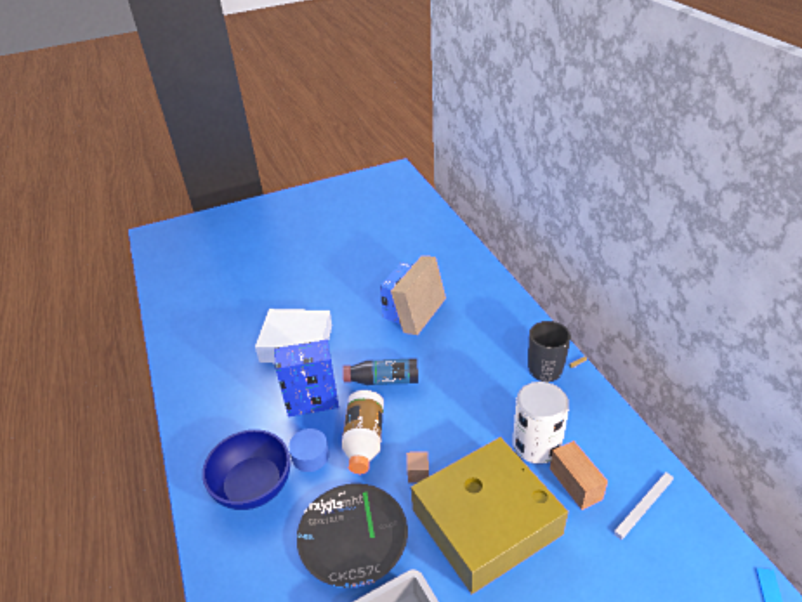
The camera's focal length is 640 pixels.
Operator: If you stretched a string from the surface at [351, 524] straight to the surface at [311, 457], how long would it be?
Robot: 11.9 centimeters.
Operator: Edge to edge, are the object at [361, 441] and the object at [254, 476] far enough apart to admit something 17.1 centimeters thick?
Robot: No.
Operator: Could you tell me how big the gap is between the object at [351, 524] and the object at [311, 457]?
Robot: 5.0 centimeters.
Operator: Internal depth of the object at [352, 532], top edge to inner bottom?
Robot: 1.1 centimeters.
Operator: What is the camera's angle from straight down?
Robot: 49 deg.
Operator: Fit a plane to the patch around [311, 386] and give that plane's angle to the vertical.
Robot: 0 deg.
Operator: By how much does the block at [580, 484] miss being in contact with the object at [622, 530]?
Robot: 4.1 centimeters.
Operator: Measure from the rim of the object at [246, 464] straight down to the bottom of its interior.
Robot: 4.1 centimeters.
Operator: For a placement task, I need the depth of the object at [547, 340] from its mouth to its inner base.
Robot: 8.1 centimeters.
